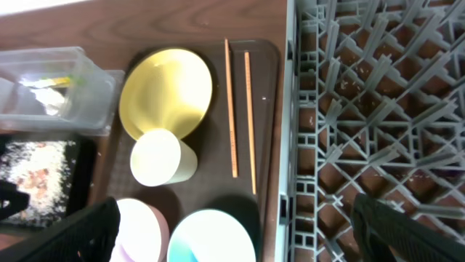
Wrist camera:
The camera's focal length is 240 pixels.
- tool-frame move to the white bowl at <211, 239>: Left: 1.2 inches, down: 8.5 inches, forward: 6.9 inches.
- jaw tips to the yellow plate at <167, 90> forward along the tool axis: 14.1 inches.
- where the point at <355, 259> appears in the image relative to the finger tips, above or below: Below.
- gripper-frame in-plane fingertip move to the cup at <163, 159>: Left: 3.6 inches, down: 3.8 inches.
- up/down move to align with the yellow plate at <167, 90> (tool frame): Down: 1.8 inches.
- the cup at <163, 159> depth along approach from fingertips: 7.9 inches.
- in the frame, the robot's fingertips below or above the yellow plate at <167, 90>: Below.
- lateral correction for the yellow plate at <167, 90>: Left.
